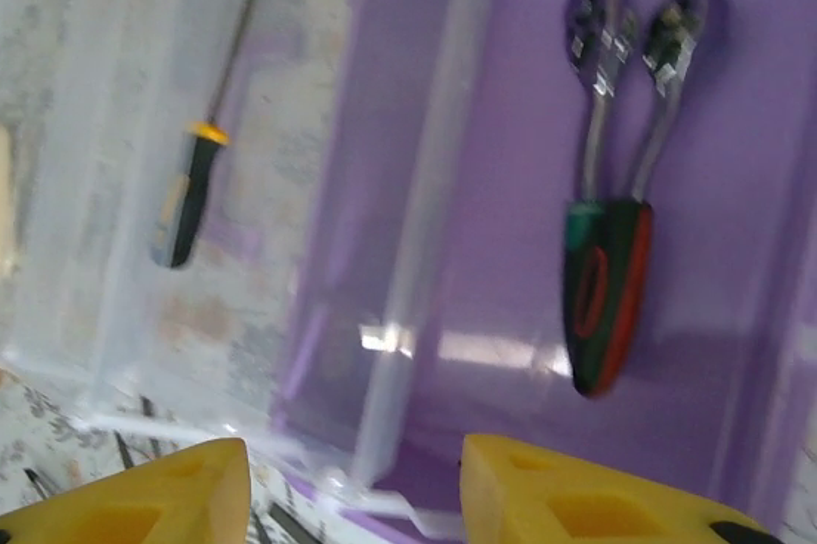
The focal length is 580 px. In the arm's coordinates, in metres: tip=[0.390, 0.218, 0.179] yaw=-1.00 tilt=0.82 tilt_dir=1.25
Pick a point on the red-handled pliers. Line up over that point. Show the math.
Red-handled pliers: pixel (606, 289)
Where the gripper would land: (581, 389)
Offset right in the picture ~ 0.019 m
Offset up in the picture ~ 0.037 m
Picture right, in the arm's axes = (cos(yaw), sin(yaw)) = (cos(-1.00), sin(-1.00)) = (0.540, -0.841)
Picture up, in the arm's axes = (-sin(yaw), cos(yaw)) = (0.841, 0.540)
Move = offset right * picture right + offset up * picture up = 0.019 * (0.540, -0.841) + 0.037 * (0.841, 0.540) = (0.041, 0.004) m
Goal = tip + move = (0.390, 0.218) + (0.041, 0.004) = (0.431, 0.222) m
Length of the move = sqrt(0.041**2 + 0.004**2) = 0.041 m
Lined up before the move (within 0.02 m)? 0.041 >= 0.02, so no
